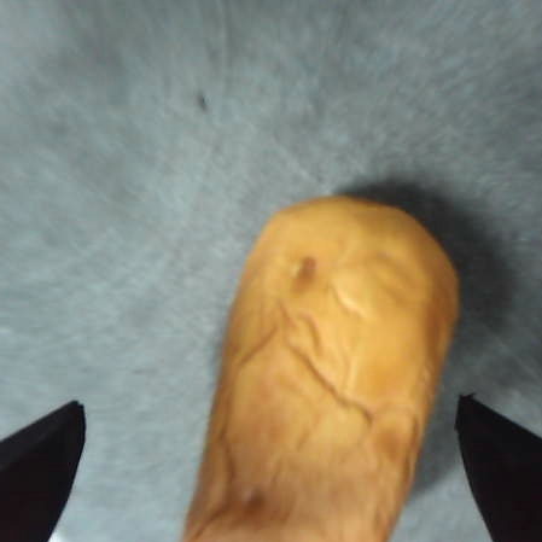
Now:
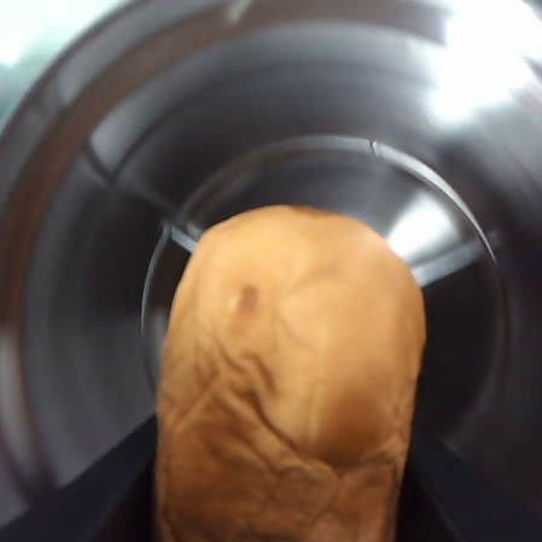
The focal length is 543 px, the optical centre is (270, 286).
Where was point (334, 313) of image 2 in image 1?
moved
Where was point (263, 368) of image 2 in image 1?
moved
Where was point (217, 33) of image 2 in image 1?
out of view
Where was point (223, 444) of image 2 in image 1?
moved
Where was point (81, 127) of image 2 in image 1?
out of view
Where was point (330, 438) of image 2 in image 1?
moved
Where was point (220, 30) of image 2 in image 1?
out of view
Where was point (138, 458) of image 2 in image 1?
on the gripper
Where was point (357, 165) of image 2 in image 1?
out of view
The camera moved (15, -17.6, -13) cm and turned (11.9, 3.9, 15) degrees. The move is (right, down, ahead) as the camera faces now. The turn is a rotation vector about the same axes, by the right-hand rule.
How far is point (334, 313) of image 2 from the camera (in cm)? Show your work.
Same point in image 1: it moved, so can't triangulate
Estimated depth ≈ 8.4 cm
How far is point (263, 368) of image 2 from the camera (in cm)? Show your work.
Same point in image 1: it moved, so can't triangulate
Estimated depth ≈ 8.2 cm
